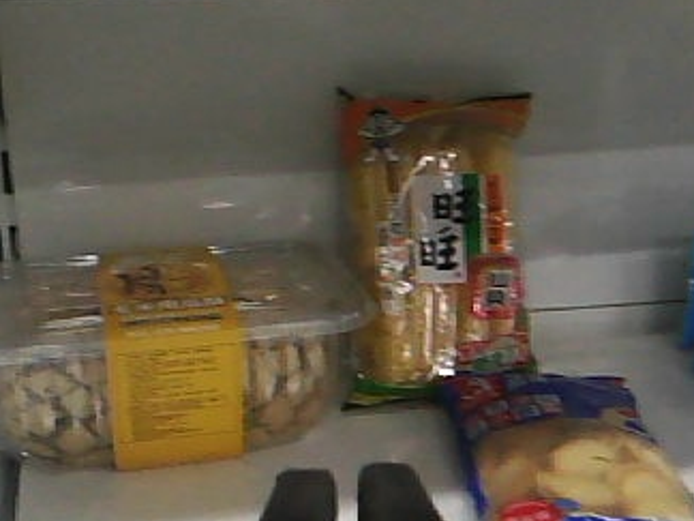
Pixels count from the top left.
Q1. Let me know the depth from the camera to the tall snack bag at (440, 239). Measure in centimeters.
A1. 68.4 cm

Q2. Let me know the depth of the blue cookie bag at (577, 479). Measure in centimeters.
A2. 52.5 cm

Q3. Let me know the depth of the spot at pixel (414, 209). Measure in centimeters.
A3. 68.3 cm

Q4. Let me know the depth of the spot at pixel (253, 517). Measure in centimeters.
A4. 55.1 cm

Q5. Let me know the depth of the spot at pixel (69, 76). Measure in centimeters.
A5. 66.9 cm

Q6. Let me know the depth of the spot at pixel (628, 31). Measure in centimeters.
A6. 73.8 cm

